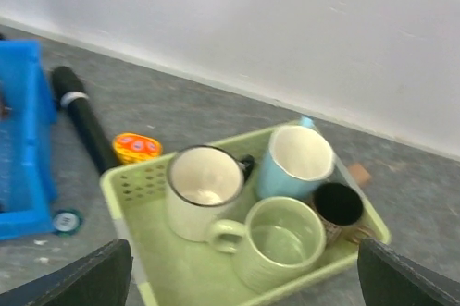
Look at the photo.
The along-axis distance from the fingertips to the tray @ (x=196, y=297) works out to 5 in.
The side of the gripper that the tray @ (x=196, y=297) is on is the left.
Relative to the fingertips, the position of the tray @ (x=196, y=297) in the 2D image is lower.
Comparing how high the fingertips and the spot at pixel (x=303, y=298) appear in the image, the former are higher.
